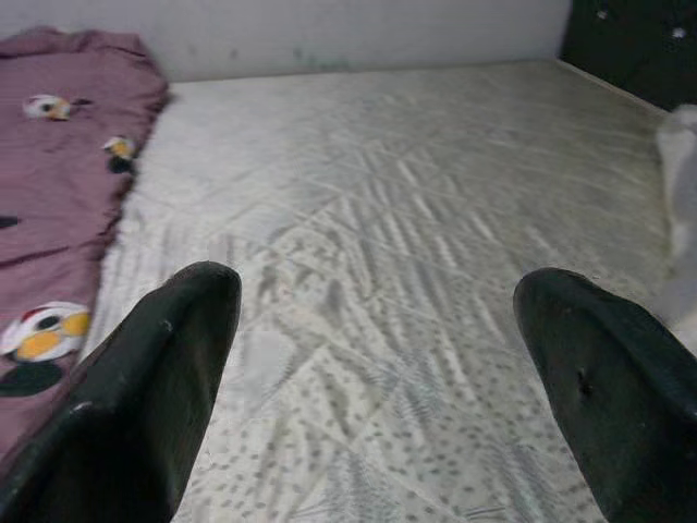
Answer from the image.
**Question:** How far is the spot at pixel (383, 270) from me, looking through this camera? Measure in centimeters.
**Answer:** 60.8 cm

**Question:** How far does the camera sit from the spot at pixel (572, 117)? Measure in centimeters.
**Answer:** 104.5 cm

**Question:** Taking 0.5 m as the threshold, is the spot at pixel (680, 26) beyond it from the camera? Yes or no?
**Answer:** yes

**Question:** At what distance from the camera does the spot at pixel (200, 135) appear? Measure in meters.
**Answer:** 0.966 m

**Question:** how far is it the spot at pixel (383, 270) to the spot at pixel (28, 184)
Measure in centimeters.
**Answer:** 63.5 cm

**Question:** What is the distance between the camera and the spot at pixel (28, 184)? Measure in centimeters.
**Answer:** 76.1 cm

